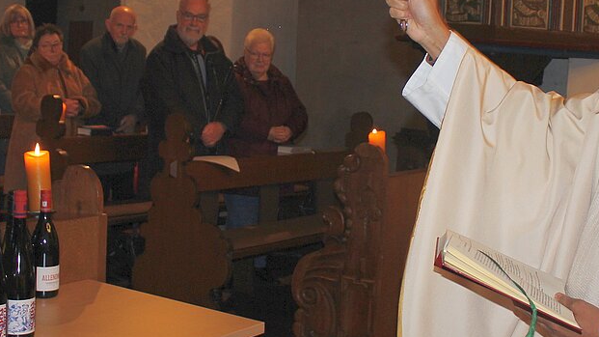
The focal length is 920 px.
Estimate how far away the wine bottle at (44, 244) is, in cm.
263.9
